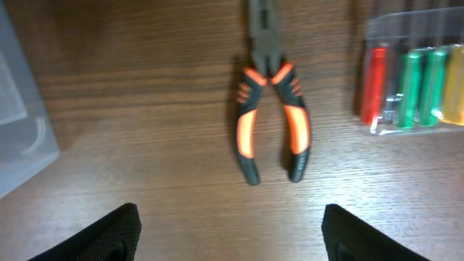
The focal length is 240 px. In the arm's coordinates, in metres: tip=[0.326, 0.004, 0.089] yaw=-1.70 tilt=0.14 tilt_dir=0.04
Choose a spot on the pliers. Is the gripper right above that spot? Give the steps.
Pliers: pixel (272, 69)
Spot straight below the gripper: (233, 142)
Error right in the picture ≈ 0.026 m
Error up in the picture ≈ 0.054 m
Picture right, in the arm's axes = (cos(yaw), sin(yaw)) = (cos(-1.70), sin(-1.70)) = (-0.129, -0.992)
Picture up, in the arm's axes = (-sin(yaw), cos(yaw)) = (0.992, -0.129)
Move = error right × picture right + error up × picture up = 0.026 × (-0.129, -0.992) + 0.054 × (0.992, -0.129) = (0.050, -0.033) m
New position = tip + move = (0.326, 0.004) + (0.050, -0.033) = (0.376, -0.029) m
Distance to move = √(0.050² + (-0.033)²) = 0.060 m
Lined up (within 0.02 m)? 0.060 ≥ 0.02, so no
